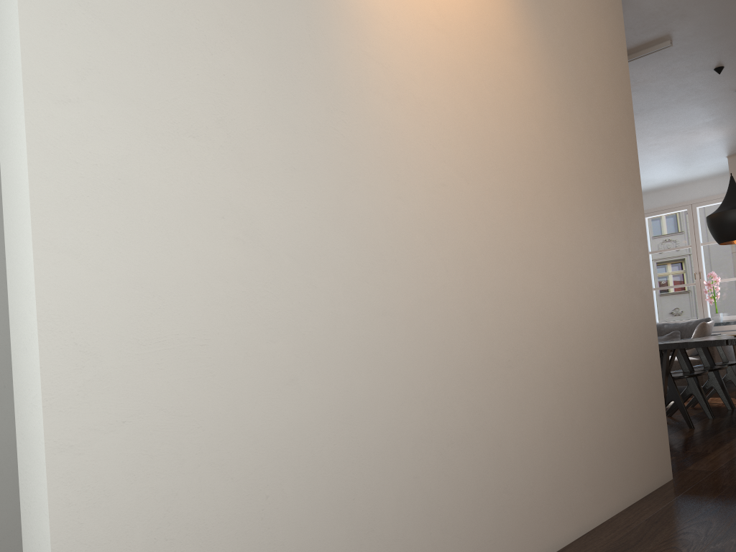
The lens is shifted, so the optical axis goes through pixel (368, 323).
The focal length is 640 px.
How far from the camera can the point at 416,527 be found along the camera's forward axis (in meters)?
1.79

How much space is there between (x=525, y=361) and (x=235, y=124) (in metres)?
1.37

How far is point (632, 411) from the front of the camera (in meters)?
3.02

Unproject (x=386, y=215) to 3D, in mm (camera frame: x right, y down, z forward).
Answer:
(53, -311, 1821)

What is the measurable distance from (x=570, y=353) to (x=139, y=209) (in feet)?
6.18

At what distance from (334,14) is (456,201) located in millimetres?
683

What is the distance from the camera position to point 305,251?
1.58 metres

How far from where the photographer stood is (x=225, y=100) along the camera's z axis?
56.8 inches

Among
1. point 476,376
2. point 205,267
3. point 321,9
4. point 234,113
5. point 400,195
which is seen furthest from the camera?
point 476,376

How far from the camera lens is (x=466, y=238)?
2.12m

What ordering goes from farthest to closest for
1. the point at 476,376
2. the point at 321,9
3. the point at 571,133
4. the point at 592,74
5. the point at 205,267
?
the point at 592,74 → the point at 571,133 → the point at 476,376 → the point at 321,9 → the point at 205,267

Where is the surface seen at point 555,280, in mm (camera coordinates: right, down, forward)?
(755, -174, 2562)

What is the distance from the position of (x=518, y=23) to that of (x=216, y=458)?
212 cm

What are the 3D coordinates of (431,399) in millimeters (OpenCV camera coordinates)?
(190, 225, 1894)

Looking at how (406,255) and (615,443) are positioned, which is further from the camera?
(615,443)

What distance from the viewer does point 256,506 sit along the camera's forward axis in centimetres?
140

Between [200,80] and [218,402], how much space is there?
707 mm

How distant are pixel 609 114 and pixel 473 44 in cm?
123

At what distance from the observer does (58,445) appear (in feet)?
3.63

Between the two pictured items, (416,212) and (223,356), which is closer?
(223,356)

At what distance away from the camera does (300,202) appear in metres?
1.58

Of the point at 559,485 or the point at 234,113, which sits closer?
the point at 234,113

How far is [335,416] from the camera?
1.60 m
